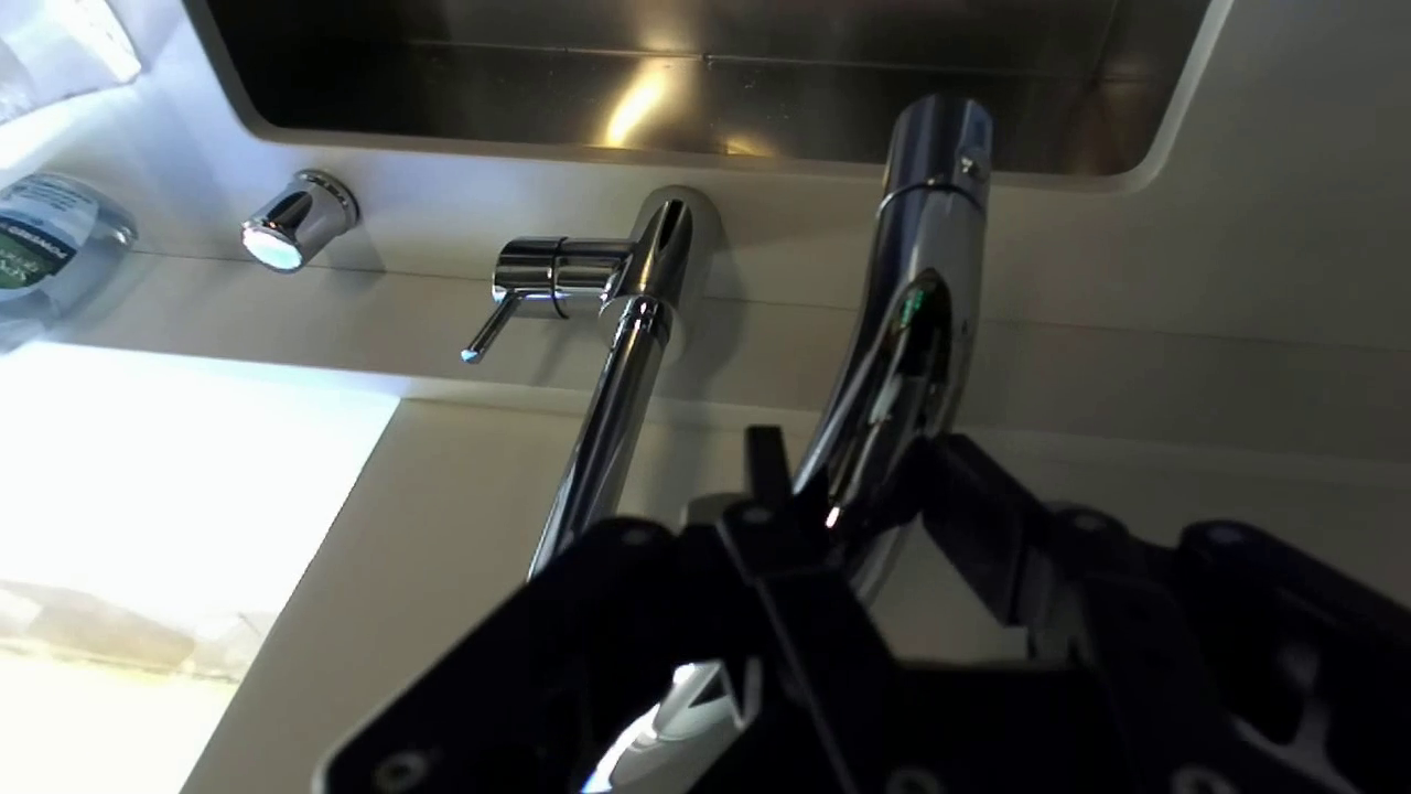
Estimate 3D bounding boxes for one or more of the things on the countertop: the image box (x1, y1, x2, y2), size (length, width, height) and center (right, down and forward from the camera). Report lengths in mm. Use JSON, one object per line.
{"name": "chrome knob", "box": [241, 170, 359, 273], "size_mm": [45, 35, 60], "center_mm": [-262, -116, 528]}

